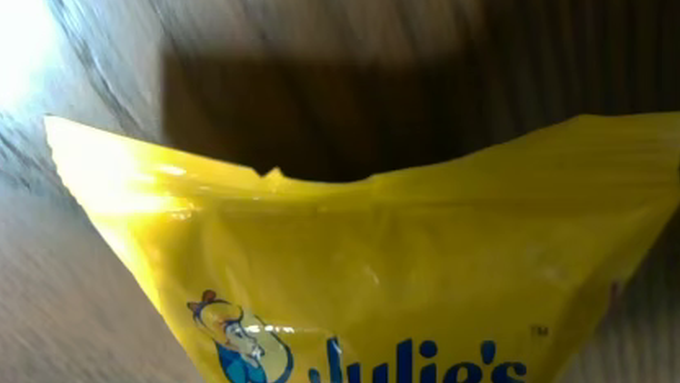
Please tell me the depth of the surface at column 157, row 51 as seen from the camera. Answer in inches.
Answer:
About 2.6 in.
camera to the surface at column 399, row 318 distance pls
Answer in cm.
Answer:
About 6.1 cm.
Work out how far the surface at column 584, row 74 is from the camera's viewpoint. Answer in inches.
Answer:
About 2.9 in.
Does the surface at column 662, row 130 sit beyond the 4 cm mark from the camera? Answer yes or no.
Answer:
Yes.
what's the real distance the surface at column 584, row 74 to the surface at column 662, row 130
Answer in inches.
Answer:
About 0.6 in.
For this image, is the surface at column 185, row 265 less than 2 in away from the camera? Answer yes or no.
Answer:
No.
